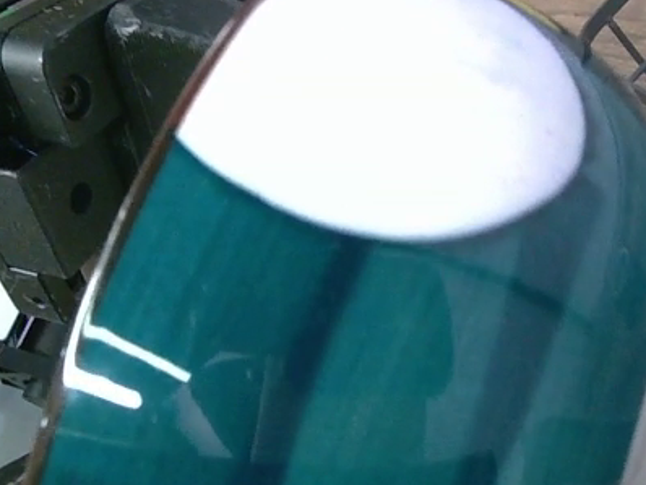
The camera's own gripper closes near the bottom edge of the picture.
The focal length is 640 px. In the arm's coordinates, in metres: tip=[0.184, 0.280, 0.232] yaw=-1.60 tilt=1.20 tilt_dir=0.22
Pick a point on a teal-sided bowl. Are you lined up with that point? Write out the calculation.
Teal-sided bowl: at (374, 357)
Going straight down, the gripper lands: below the picture
Offset right in the picture: about 0.023 m
Offset up in the picture: about -0.007 m (as if seen from straight overhead; perspective puts the point's pixel above the landing spot)
Picture right, in the arm's axes = (cos(yaw), sin(yaw)) = (cos(-1.60), sin(-1.60)) = (-0.029, -1.000)
Picture up, in the arm's axes = (-sin(yaw), cos(yaw)) = (1.000, -0.029)
Move = offset right * picture right + offset up * picture up = 0.023 * (-0.029, -1.000) + (-0.007) * (1.000, -0.029) = (-0.008, -0.023) m
Target = tip + move = (0.184, 0.280) + (-0.008, -0.023) = (0.176, 0.257) m
Distance to move = sqrt((-0.008)^2 + (-0.023)^2) = 0.024 m
Lined up (within 0.02 m)? 0.024 >= 0.02, so no
